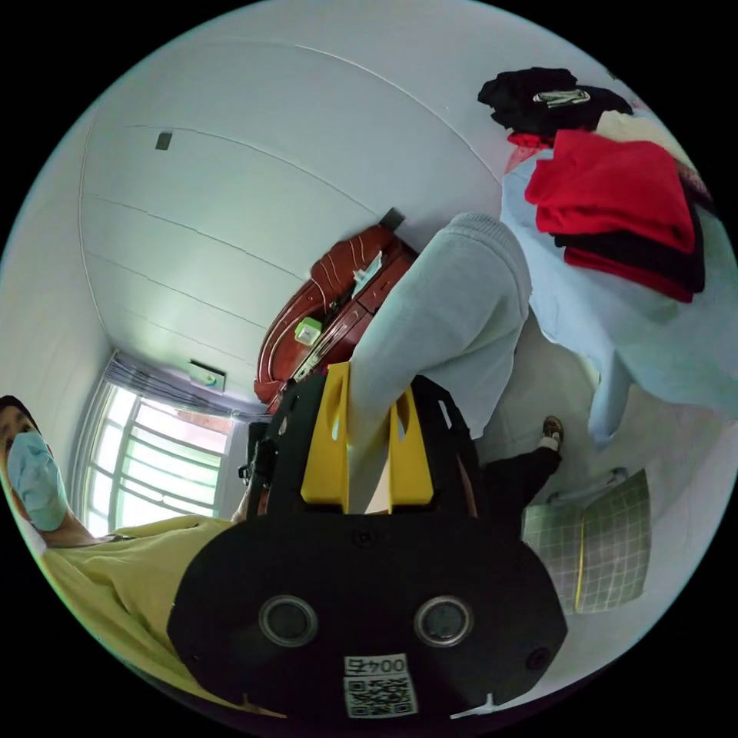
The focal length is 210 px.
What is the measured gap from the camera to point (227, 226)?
69.4 centimetres

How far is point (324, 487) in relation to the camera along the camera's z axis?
0.208 ft

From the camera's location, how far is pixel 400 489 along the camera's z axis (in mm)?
64

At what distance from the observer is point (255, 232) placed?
0.744 metres

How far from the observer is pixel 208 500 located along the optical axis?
224.5cm

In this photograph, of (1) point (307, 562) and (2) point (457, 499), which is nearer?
(1) point (307, 562)

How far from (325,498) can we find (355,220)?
971mm

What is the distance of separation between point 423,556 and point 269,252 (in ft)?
3.648

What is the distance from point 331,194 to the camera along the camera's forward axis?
2.140 feet

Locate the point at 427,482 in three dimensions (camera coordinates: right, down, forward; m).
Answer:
(0.018, 0.036, 0.065)

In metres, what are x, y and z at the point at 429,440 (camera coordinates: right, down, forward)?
(0.022, 0.025, 0.078)

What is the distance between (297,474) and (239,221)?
1.092m

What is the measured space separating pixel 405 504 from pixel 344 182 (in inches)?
38.55

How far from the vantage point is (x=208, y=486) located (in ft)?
7.757

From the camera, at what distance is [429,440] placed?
0.256 ft

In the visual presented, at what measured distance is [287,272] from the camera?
3.014ft

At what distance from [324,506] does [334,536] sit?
1.7 cm

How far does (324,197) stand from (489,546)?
0.992 meters

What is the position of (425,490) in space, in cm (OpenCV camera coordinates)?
(1.7, 3.8, 6.3)
